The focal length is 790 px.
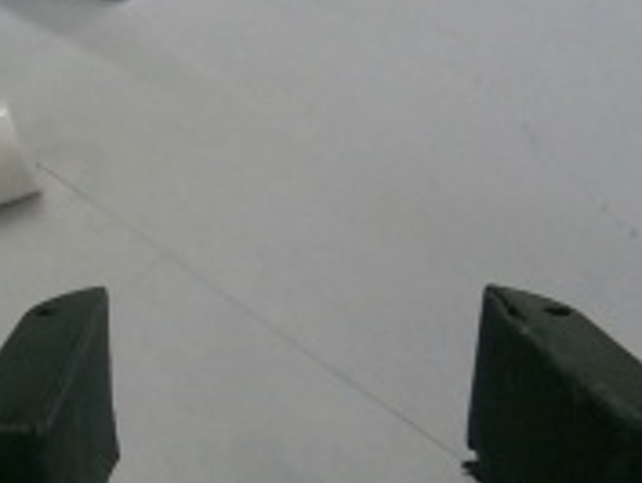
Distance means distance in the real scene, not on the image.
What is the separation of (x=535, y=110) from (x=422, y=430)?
0.323ft

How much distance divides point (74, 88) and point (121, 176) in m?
0.043

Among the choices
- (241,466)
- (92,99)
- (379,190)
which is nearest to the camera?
(241,466)

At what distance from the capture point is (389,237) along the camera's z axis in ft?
0.628

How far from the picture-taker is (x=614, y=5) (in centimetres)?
24.3

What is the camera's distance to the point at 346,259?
0.188 metres

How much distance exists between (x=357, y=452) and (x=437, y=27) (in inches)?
5.40

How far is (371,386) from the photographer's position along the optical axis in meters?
0.166

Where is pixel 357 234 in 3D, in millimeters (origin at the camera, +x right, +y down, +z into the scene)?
(8, -1, 193)

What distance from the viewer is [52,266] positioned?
0.190m

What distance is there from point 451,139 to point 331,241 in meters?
0.045

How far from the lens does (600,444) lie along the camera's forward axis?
0.074 meters

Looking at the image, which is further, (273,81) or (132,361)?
(273,81)

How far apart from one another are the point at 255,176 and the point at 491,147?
0.198ft

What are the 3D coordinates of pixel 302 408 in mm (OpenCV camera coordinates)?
(-4, 35, 163)

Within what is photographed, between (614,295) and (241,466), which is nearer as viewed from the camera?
(241,466)

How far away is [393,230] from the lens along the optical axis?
19.3 centimetres

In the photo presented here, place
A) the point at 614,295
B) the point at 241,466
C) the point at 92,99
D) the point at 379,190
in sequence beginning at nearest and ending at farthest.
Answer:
the point at 241,466 → the point at 614,295 → the point at 379,190 → the point at 92,99

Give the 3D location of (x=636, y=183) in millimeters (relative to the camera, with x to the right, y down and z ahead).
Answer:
(74, -13, 199)

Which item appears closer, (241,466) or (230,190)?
(241,466)

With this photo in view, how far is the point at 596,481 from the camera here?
0.075m

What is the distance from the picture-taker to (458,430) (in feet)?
0.523

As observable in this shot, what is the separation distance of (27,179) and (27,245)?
17 millimetres
